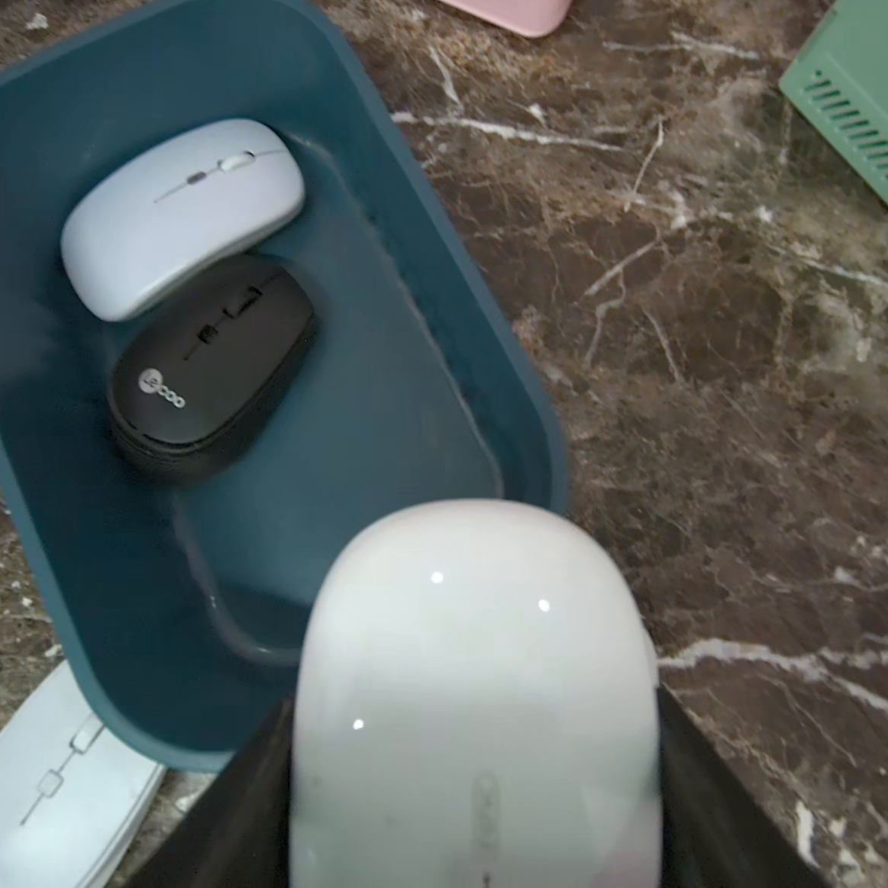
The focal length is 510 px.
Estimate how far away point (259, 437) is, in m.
0.230
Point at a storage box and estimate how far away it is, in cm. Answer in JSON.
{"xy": [416, 415], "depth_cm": 23.4}
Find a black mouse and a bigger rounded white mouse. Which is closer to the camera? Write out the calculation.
Black mouse: pixel (207, 367), depth ≈ 20.8 cm
Bigger rounded white mouse: pixel (477, 730), depth ≈ 7.5 cm
Depths: 7.5 < 20.8
Closer: bigger rounded white mouse
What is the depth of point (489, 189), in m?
0.257
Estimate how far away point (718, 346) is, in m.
0.245
